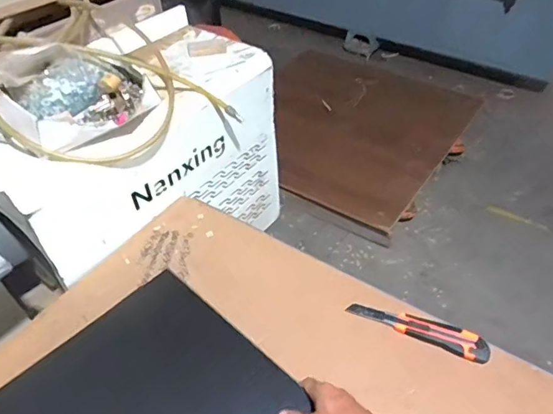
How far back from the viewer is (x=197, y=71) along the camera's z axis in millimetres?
964

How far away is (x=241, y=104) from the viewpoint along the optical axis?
102.5 centimetres

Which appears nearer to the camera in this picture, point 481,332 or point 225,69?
point 225,69

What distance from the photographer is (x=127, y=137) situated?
0.827m

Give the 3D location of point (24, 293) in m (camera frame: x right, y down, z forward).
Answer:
(-0.557, 0.193, 1.068)

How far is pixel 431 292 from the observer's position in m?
1.795

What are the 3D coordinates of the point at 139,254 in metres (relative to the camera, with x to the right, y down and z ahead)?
(-0.248, 0.087, 0.862)

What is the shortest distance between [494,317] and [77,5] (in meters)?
1.640

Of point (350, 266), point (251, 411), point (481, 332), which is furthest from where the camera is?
point (350, 266)

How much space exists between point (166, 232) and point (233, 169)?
26.6 centimetres

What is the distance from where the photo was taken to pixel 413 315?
0.714m

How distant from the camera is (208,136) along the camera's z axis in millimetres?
978

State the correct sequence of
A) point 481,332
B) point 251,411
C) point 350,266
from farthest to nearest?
point 350,266 > point 481,332 > point 251,411

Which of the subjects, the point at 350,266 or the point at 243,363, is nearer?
the point at 243,363

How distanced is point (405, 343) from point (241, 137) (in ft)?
1.954

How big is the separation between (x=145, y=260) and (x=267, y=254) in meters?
0.219

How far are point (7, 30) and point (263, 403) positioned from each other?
766 mm

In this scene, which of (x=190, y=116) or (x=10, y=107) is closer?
(x=10, y=107)

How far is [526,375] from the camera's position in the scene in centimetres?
64.8

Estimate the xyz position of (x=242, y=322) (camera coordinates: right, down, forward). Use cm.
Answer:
(-5.5, 18.9, 76.4)

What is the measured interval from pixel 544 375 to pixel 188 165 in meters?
0.722

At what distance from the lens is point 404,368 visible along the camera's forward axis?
684mm

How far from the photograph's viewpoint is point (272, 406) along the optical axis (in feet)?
1.971
